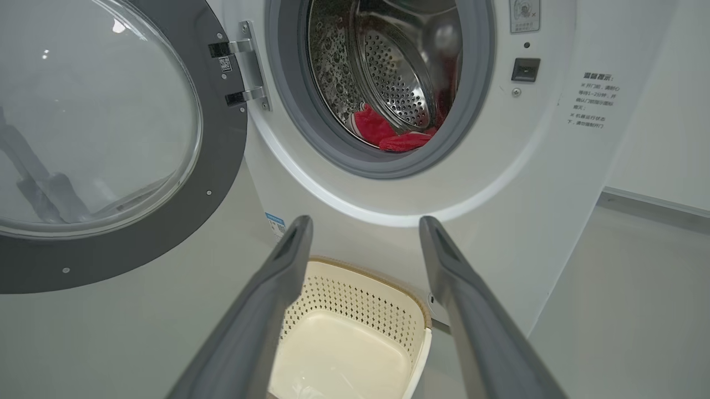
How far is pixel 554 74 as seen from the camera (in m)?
0.231

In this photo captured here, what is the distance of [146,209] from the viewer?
1.284 ft

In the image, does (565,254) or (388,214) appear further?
(388,214)

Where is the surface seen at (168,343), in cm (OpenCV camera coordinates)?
(-35.6, 28.6, 52.3)

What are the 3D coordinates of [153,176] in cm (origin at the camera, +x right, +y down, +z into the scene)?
(-28.2, -2.9, 38.8)

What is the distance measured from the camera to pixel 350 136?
1.565ft

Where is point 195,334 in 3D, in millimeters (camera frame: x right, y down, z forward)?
(-309, 273, 537)

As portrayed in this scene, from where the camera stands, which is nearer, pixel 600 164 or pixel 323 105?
pixel 600 164

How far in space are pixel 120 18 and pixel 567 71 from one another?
0.459 meters

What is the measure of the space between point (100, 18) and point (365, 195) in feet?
1.286

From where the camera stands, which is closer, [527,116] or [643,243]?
[527,116]

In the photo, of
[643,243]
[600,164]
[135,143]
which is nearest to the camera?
[600,164]

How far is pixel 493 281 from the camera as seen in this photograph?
1.221ft

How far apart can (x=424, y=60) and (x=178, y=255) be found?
79.1 centimetres

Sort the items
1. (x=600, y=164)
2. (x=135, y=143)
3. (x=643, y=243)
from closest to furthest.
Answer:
(x=600, y=164) → (x=135, y=143) → (x=643, y=243)

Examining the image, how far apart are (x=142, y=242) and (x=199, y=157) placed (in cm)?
15.0

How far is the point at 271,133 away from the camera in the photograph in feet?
1.618

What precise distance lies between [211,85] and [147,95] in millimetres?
81

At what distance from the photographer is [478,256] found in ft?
1.190

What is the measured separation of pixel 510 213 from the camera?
12.13 inches

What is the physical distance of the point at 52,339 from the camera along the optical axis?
52.5 centimetres

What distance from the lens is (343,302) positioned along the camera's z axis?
0.520 meters

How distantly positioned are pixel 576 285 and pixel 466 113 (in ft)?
1.723
